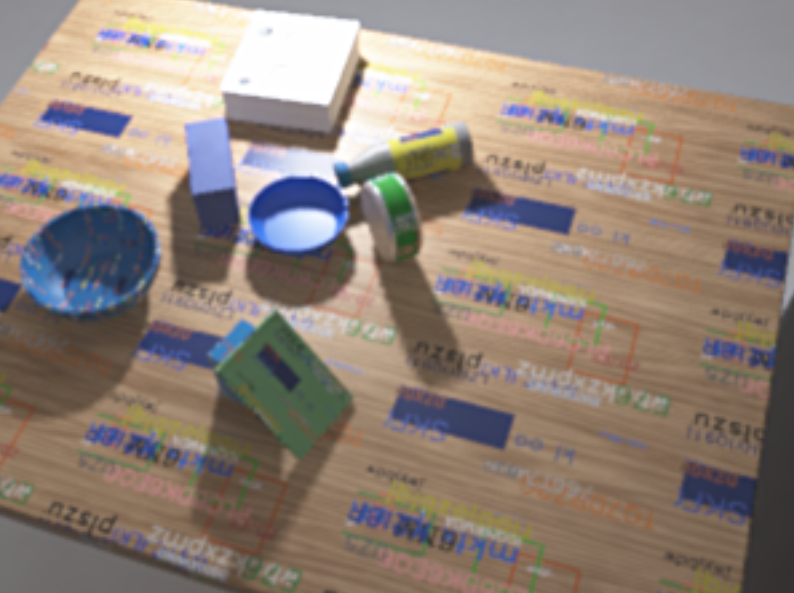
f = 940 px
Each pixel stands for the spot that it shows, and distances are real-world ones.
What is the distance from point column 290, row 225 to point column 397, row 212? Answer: 14.2 cm.
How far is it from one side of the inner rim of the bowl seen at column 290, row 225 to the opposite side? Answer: 10.2 cm.
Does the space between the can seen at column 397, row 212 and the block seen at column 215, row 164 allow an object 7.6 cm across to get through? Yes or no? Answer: Yes.
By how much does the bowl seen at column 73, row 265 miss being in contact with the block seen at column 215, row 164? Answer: 4.9 cm.
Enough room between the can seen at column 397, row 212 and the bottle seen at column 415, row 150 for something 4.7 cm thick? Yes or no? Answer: No.
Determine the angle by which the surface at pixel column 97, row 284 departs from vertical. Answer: 90°.
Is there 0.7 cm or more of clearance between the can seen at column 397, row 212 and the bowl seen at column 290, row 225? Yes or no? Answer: Yes.
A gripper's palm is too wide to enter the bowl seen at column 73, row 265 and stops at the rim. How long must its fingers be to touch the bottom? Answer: 4.3 cm.
